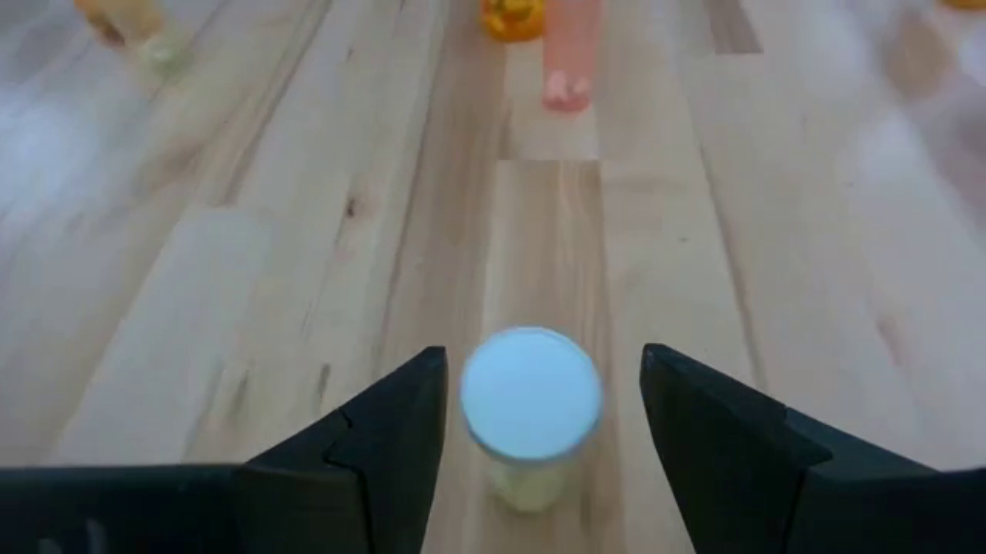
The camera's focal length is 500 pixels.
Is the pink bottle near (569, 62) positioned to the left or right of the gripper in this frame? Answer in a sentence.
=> To reach the pink bottle near (569, 62), the hand has to go right.
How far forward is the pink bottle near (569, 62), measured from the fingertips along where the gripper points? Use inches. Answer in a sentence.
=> The forward offset of the pink bottle near (569, 62) from the gripper's fingertips along the gripper's axis is 5.5 in.
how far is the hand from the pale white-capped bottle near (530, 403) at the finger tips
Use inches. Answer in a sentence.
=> From the fingertips, the distance to the pale white-capped bottle near (530, 403) comes to 0.7 in.
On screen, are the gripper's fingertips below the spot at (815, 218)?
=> Yes.
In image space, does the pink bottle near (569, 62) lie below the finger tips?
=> No.
